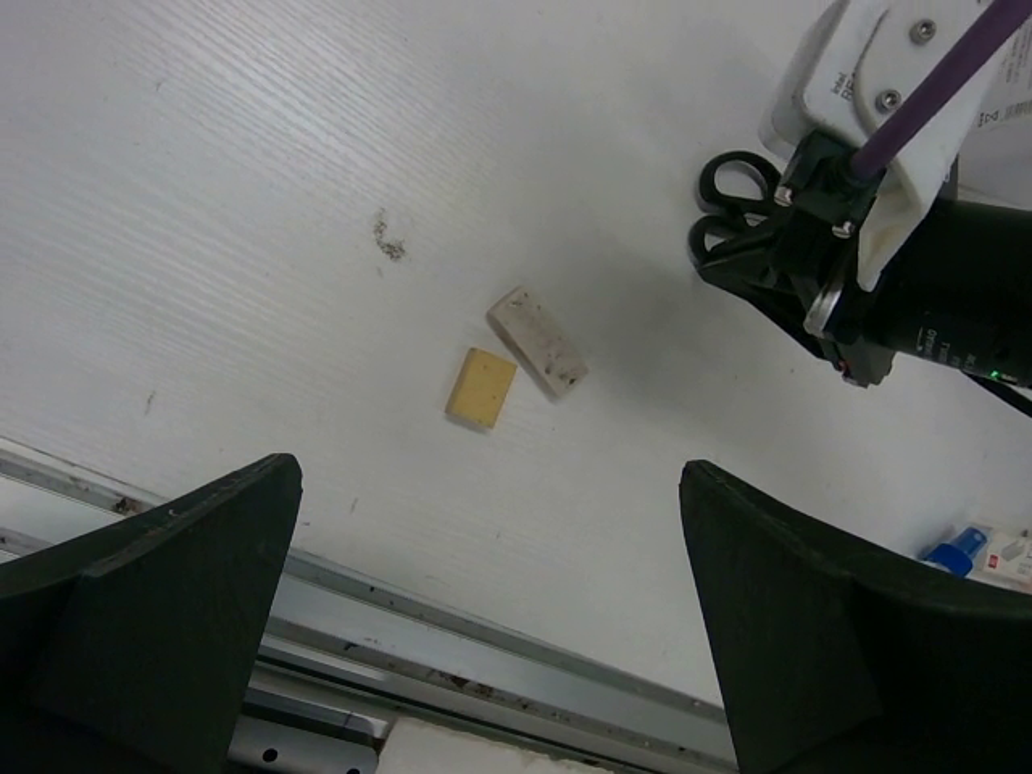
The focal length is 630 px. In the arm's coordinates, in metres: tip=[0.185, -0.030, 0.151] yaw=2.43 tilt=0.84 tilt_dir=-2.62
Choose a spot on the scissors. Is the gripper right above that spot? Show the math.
Scissors: pixel (744, 162)
Going straight down, the gripper lands at: (385, 403)
Gap right in the image ≈ 0.187 m
Gap up in the image ≈ 0.122 m
Image right, in the arm's axes = (cos(yaw), sin(yaw)) = (cos(2.43), sin(2.43)) = (-0.757, 0.653)
Image up, in the arm's axes = (-sin(yaw), cos(yaw)) = (-0.653, -0.757)
Move = gap right × image right + gap up × image up = 0.187 × (-0.757, 0.653) + 0.122 × (-0.653, -0.757) = (-0.221, 0.030) m
Target = tip + move = (0.185, -0.030) + (-0.221, 0.030) = (-0.036, 0.000) m
Length of the move = √((-0.221)² + 0.030²) = 0.223 m
Lined up (within 0.02 m)? 0.223 ≥ 0.02, so no
